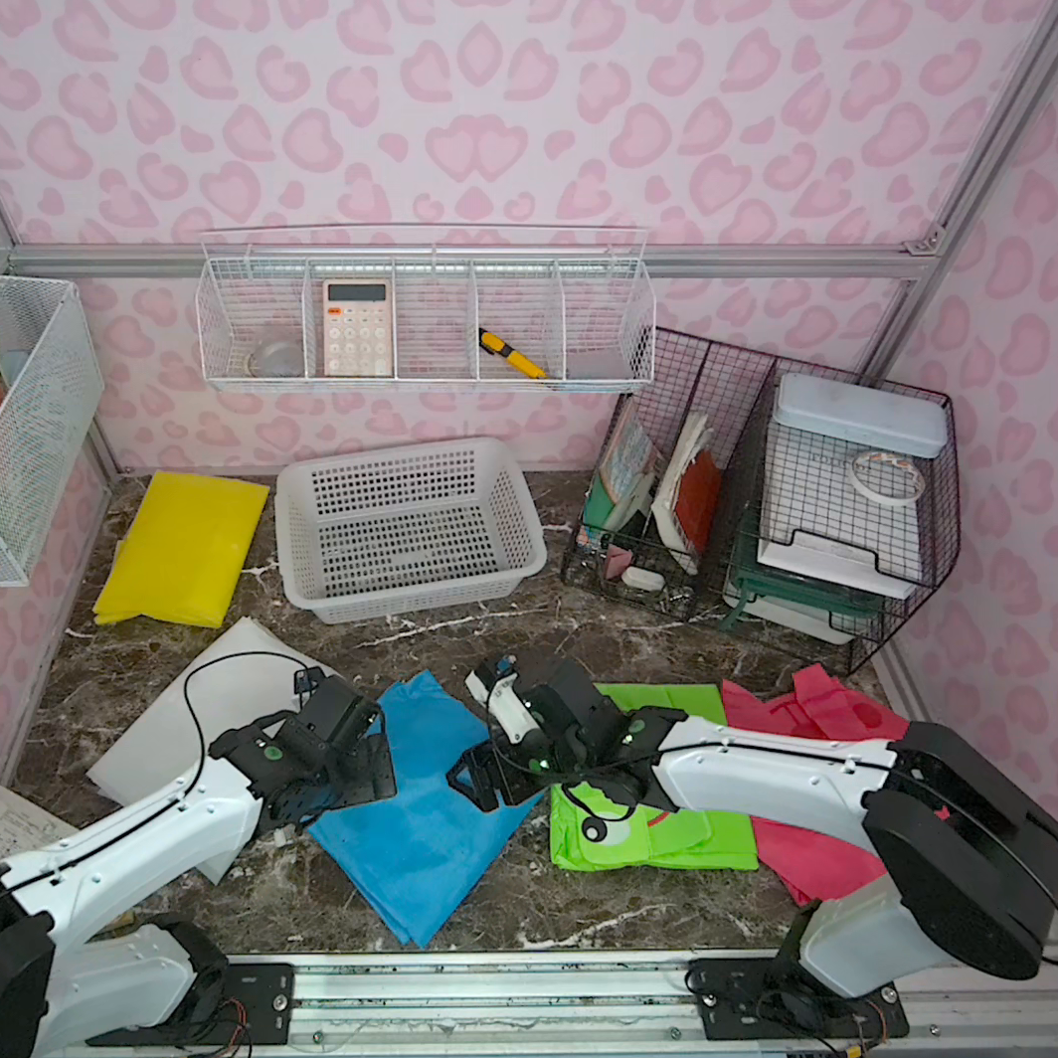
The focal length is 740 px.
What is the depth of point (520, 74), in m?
0.835
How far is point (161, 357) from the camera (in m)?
1.105
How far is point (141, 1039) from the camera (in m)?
0.727
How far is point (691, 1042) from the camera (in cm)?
72.9
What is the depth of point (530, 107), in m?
0.859
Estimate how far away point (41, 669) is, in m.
1.062
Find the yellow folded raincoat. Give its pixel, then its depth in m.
(183, 552), 1.123 m
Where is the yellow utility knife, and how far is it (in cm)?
(490, 342), 99.5 cm
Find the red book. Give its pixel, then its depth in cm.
(686, 507), 108.2 cm
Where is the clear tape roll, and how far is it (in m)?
(272, 358), 0.940 m
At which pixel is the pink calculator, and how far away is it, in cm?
(357, 315), 95.3 cm
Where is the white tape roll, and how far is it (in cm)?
(865, 457), 94.9 cm
